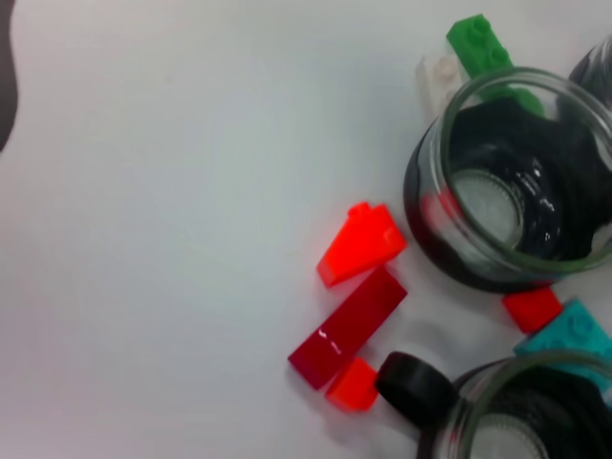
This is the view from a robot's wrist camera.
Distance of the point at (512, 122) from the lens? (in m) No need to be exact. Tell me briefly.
0.22m from the camera.
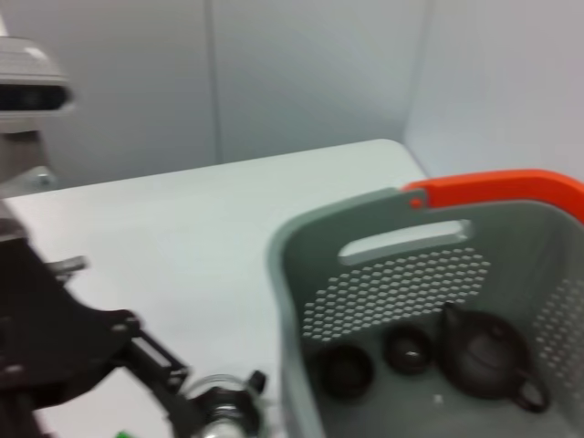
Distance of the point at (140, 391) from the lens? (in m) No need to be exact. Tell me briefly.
0.49m from the camera.
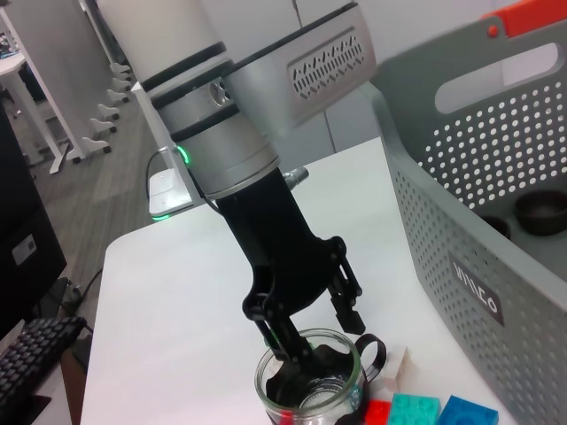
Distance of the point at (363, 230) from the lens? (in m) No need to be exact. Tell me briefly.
0.57m from the camera.
